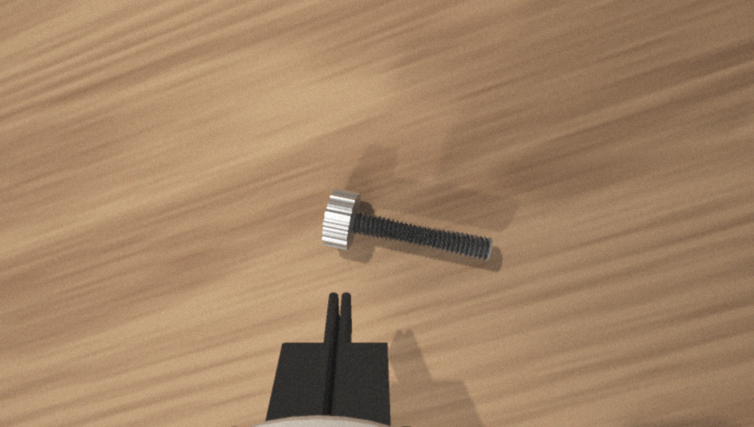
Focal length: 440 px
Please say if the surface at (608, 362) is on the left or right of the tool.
right
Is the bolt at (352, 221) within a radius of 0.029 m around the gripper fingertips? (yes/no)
no
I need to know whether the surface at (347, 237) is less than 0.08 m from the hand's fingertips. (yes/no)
yes
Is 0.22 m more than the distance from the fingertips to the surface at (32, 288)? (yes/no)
yes
